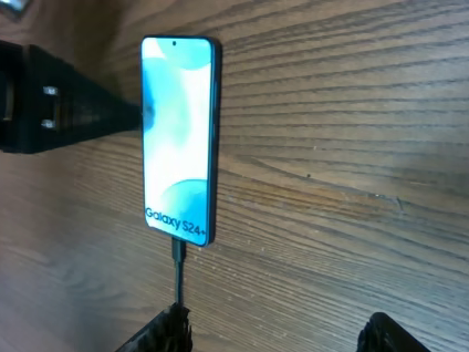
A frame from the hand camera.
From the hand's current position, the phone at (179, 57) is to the left.
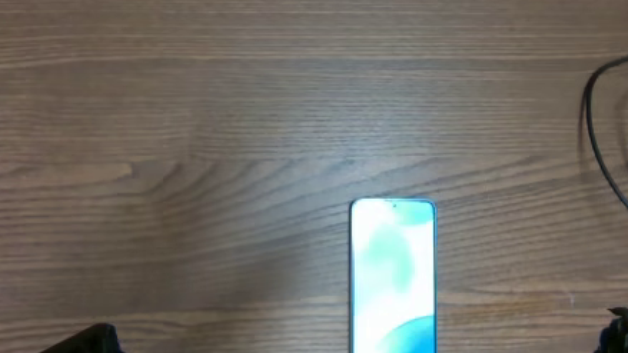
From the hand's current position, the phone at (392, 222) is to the right.
